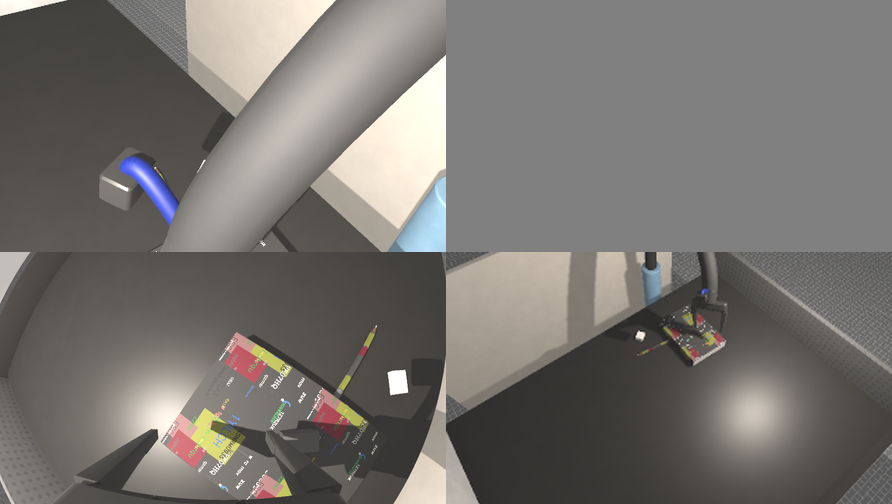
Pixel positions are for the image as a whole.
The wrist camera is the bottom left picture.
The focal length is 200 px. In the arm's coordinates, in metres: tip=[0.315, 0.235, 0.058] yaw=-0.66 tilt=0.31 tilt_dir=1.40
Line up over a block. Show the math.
Block: pixel (397, 382)
Going straight down, the gripper lands at: (221, 429)
Offset right in the image ~ 0.256 m
Offset up in the image ~ 0.050 m
Image right, in the arm's axes = (cos(yaw), sin(yaw)) = (cos(-0.66), sin(-0.66)) = (0.790, -0.613)
Image up, in the arm's axes = (-sin(yaw), cos(yaw)) = (0.613, 0.790)
Move = offset right * image right + offset up * image up = 0.256 * (0.790, -0.613) + 0.050 * (0.613, 0.790) = (0.233, -0.117) m
Target = tip + move = (0.315, 0.235) + (0.233, -0.117) = (0.548, 0.118) m
Length of the move = sqrt(0.233**2 + (-0.117)**2) = 0.261 m
Already lined up (within 0.02 m)? 0.261 >= 0.02, so no
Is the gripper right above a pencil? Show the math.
Pencil: pixel (355, 364)
Going straight down, the gripper lands at: (221, 429)
Offset right in the image ~ 0.182 m
Offset up in the image ~ 0.078 m
Image right, in the arm's axes = (cos(yaw), sin(yaw)) = (cos(-0.66), sin(-0.66)) = (0.790, -0.613)
Image up, in the arm's axes = (-sin(yaw), cos(yaw)) = (0.613, 0.790)
Move = offset right * image right + offset up * image up = 0.182 * (0.790, -0.613) + 0.078 * (0.613, 0.790) = (0.192, -0.050) m
Target = tip + move = (0.315, 0.235) + (0.192, -0.050) = (0.507, 0.185) m
Length of the move = sqrt(0.192**2 + (-0.050)**2) = 0.198 m
Lined up (within 0.02 m)? 0.198 >= 0.02, so no
